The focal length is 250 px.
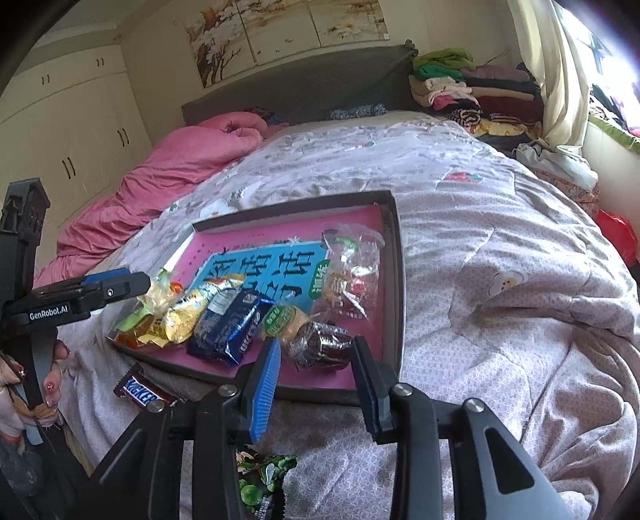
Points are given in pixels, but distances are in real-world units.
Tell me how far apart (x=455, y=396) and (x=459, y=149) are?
0.59 metres

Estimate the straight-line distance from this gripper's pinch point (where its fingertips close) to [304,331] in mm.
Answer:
15

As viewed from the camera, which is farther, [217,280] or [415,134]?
[415,134]

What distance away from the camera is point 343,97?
4.940 feet

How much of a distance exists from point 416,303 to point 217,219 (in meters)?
0.30

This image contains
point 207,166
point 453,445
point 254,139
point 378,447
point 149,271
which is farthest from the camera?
point 254,139

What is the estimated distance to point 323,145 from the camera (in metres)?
0.68

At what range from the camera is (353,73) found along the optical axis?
4.537ft

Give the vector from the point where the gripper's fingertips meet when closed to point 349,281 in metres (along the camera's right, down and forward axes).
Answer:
(0.020, -0.036, 0.030)

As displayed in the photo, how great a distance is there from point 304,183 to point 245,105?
190.4 cm

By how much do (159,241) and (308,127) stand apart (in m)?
1.37

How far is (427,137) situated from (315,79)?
148.0cm

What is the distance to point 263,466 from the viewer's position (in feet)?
0.35

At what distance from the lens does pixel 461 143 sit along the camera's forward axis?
519mm

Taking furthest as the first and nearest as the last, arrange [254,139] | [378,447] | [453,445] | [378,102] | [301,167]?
1. [378,102]
2. [254,139]
3. [301,167]
4. [378,447]
5. [453,445]

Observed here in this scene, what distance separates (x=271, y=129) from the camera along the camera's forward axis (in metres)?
1.55

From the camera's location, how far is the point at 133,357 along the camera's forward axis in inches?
7.53

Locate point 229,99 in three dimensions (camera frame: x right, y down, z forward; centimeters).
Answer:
(-79.1, -163.2, 166.8)

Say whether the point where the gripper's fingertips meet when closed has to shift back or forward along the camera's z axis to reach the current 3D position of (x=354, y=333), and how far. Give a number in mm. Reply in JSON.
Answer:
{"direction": "forward", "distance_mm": 28}

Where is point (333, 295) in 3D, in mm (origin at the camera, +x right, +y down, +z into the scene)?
(11, 10, 163)

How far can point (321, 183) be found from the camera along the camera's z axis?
1.394 ft

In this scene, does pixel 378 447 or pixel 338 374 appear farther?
pixel 338 374

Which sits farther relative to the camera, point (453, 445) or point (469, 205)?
point (469, 205)

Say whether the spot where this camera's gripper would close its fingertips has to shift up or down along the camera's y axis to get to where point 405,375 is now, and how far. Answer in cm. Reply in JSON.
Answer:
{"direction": "down", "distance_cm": 2.7}

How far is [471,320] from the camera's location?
6.63 inches

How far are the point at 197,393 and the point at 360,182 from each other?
37.8cm

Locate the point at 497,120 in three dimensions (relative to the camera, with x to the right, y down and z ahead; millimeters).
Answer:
(1103, -975, 947)
